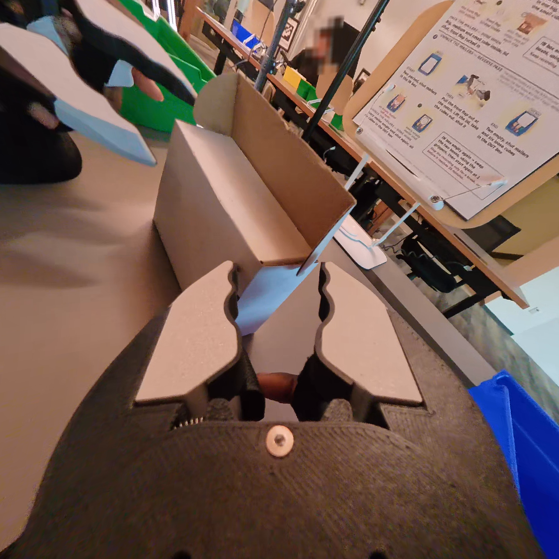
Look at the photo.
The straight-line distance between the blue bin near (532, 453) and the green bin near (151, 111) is 0.603 metres.
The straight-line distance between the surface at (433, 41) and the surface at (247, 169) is 0.467 metres.
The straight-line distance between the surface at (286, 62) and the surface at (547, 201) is 4.905 metres.
